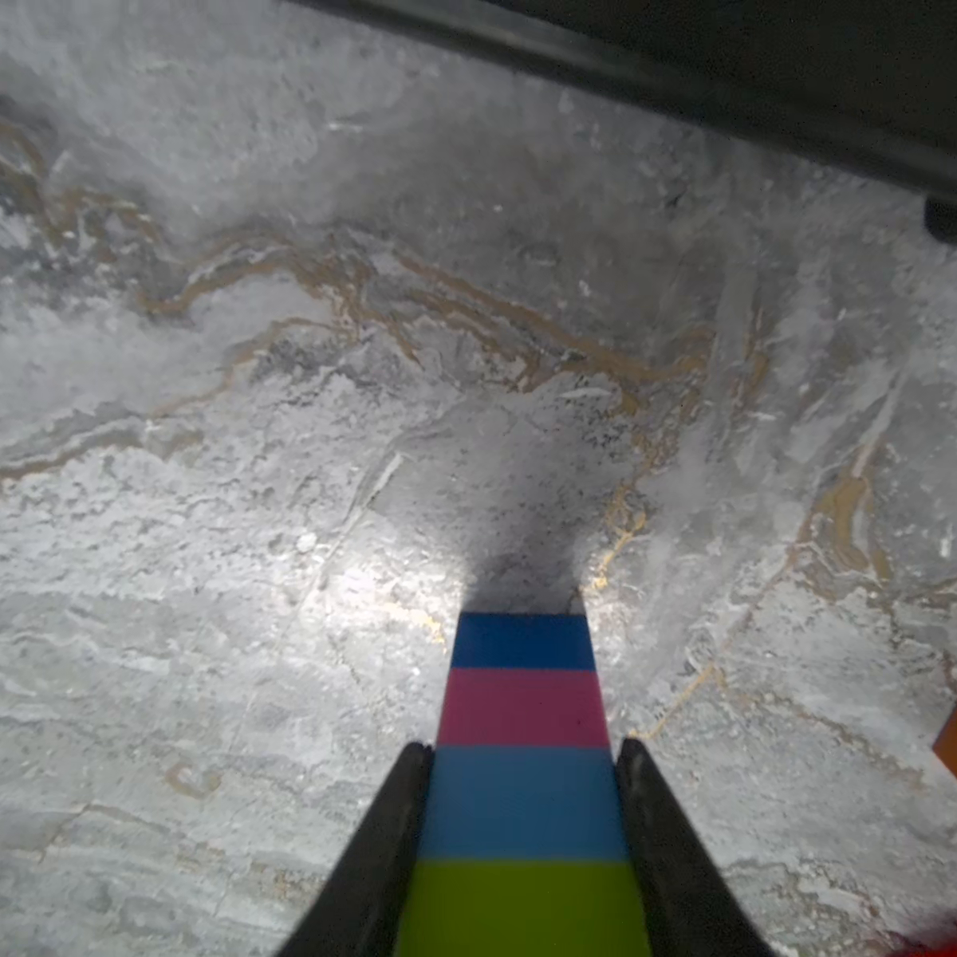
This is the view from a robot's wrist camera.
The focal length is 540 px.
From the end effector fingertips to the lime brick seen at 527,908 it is 3.0 centimetres.
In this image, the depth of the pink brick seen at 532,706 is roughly 9.4 centimetres.
